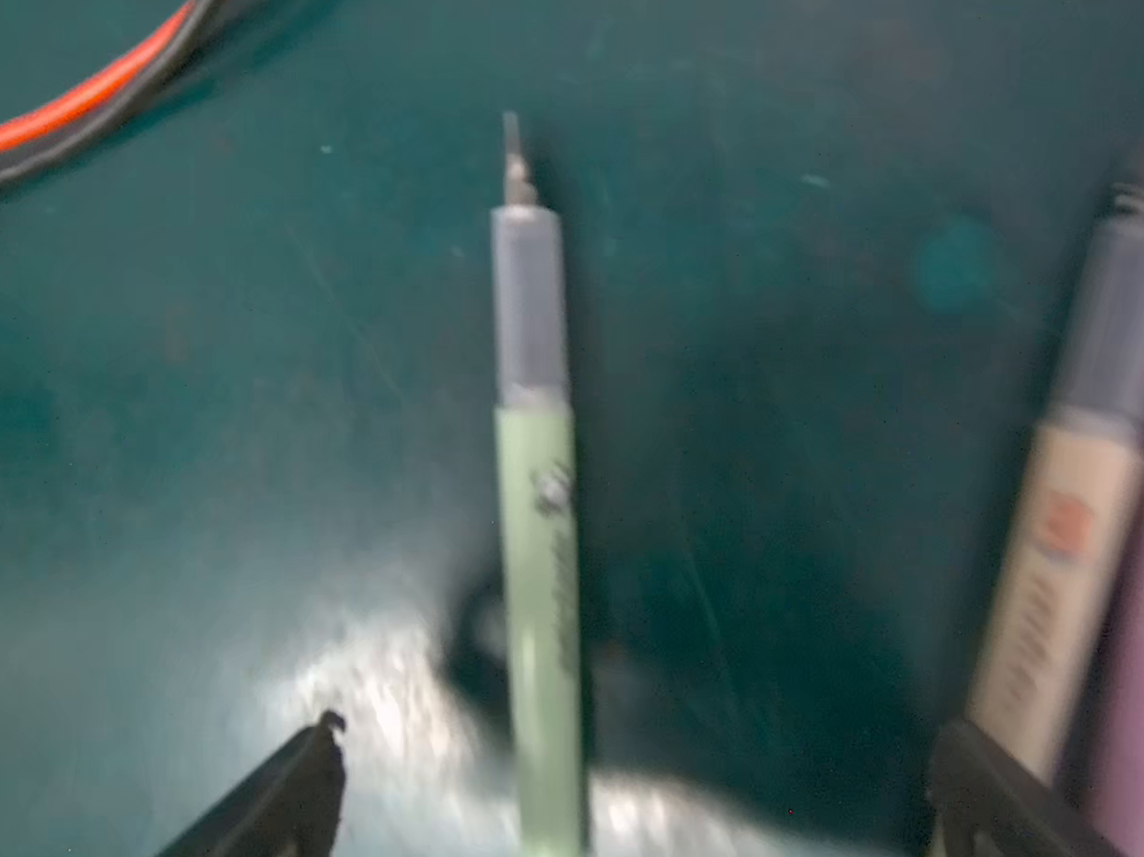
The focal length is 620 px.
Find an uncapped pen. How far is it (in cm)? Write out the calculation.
Location: (538, 599)
Edge pixels: (500, 520), (576, 518)
Size in pixels = √((576 - 500)² + (520 - 518)²) = 76 px
Physical size ≈ 1.3 cm
Distance from the camera = focal length · physical size / size in pixels = 620 · 1.3 / 76 = 10.6 cm
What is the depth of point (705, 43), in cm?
10.6
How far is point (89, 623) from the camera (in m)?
0.12
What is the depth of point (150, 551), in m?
0.12
